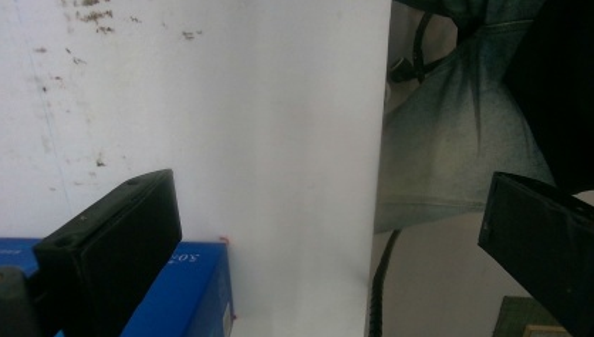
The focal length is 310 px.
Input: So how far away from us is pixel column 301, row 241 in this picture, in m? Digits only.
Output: 0.303
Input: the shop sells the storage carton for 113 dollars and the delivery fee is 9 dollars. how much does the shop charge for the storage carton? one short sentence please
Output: the storage carton costs 113 dollars.
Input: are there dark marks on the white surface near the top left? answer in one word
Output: yes
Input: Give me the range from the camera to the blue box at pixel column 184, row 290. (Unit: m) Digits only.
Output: 0.242
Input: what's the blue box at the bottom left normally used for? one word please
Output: storage
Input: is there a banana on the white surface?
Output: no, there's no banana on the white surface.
